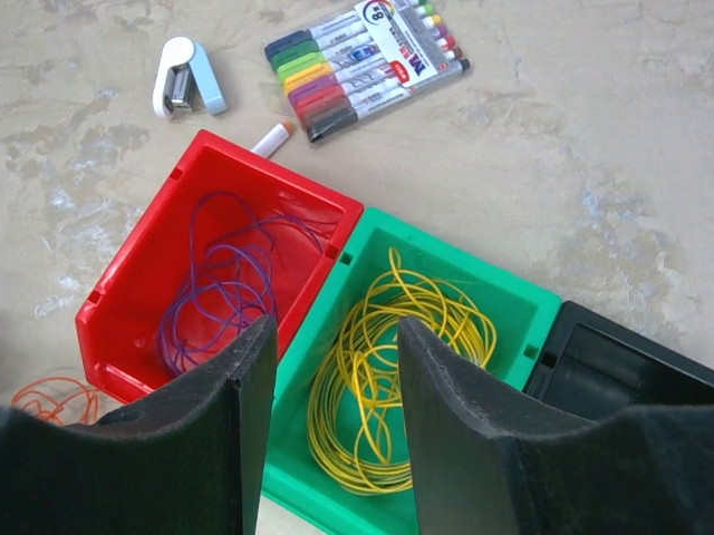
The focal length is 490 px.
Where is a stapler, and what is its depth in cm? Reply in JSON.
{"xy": [185, 73], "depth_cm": 39.0}
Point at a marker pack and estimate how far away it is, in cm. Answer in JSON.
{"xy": [376, 55], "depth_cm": 38.8}
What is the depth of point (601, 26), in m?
0.391
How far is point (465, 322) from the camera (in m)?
0.289
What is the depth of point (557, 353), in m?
0.252
